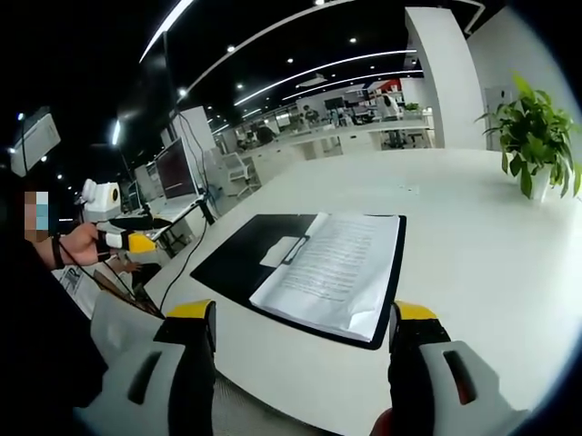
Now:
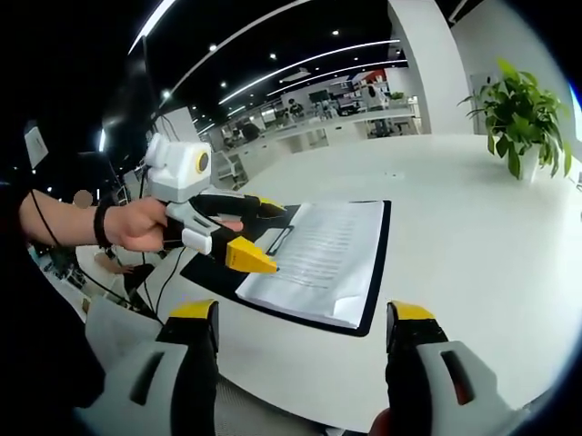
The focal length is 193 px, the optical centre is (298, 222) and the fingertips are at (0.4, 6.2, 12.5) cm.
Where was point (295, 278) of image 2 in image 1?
[310, 289]
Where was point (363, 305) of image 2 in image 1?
[377, 319]
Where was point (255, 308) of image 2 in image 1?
[270, 317]
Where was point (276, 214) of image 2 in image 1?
[292, 223]
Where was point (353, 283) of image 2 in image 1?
[368, 298]
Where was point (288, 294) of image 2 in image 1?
[304, 305]
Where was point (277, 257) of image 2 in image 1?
[293, 267]
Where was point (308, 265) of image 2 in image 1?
[324, 277]
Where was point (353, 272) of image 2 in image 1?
[368, 286]
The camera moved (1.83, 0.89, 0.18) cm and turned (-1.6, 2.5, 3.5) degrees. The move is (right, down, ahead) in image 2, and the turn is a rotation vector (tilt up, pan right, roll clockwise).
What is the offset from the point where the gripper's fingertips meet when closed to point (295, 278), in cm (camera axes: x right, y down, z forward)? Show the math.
Same point in image 1: (310, 289)
Lens distortion: too large to triangulate
Estimated depth ≈ 30.2 cm
Right of the camera ≈ -0.5 cm
Down from the camera ≈ 9.1 cm
From the fingertips = (right, down, depth) - fingertips = (-0.5, 9.1, 30.2) - (0.4, 6.2, 12.5) = (-0.9, 2.9, 17.7) cm
Would the fingertips close on that exact spot? no
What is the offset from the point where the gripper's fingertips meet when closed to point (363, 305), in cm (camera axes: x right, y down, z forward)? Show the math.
Same point in image 1: (377, 319)
Lens distortion: too large to triangulate
Estimated depth ≈ 22.3 cm
Right of the camera ≈ 8.5 cm
Down from the camera ≈ 10.8 cm
From the fingertips = (right, down, depth) - fingertips = (8.5, 10.8, 22.3) - (0.4, 6.2, 12.5) = (8.1, 4.6, 9.8) cm
Would the fingertips close on that exact spot? no
